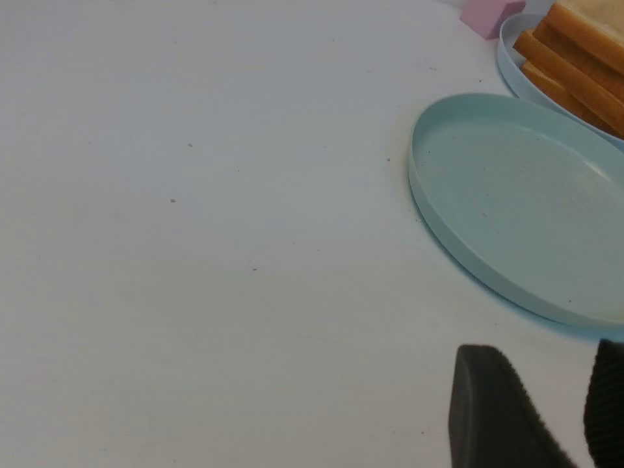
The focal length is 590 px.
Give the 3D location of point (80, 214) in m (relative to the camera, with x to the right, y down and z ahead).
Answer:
(-0.101, -0.008, 0.259)

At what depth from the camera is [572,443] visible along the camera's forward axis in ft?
0.834

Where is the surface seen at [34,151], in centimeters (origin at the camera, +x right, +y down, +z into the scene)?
(-12.8, -3.8, 27.5)

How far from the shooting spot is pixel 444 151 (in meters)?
0.369

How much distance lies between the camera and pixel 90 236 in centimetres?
25.2

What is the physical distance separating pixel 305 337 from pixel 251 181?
0.309 feet

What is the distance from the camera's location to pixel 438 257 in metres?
0.307

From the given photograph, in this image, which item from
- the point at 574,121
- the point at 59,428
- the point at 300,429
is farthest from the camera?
the point at 574,121

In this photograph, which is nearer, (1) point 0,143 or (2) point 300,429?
(2) point 300,429

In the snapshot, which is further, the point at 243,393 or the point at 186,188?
the point at 186,188

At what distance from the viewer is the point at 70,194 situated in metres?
0.265

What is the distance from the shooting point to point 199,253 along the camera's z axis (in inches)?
10.37

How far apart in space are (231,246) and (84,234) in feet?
0.206

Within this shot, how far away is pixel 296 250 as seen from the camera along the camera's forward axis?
28.1 centimetres

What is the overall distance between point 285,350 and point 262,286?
3.3 centimetres

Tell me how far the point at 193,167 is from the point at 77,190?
0.057 metres

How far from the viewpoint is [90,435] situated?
0.199m

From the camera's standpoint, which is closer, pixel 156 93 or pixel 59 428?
pixel 59 428

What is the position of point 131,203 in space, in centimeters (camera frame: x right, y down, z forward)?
(-8.3, -1.4, 27.1)

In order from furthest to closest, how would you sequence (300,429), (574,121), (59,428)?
1. (574,121)
2. (300,429)
3. (59,428)

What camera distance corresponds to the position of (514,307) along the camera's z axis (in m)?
0.299

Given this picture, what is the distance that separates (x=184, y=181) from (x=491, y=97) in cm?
22.5

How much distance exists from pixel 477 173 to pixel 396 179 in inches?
2.30
